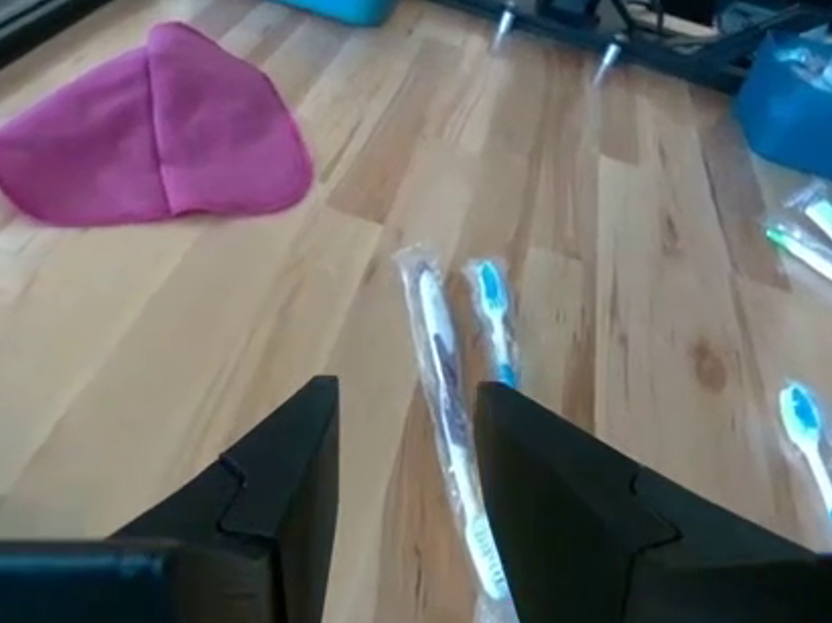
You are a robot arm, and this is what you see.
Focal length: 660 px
Compared with the jaws, the toothbrush at x=802, y=423 is off to the right.
Viewed through the wrist-mounted camera, the toothbrush at x=802, y=423 is displaced vertically from the gripper's boresight by 11.2 centimetres down.
Relative to the camera, the toothbrush at x=802, y=423 sits at a depth of 32.8 centimetres.
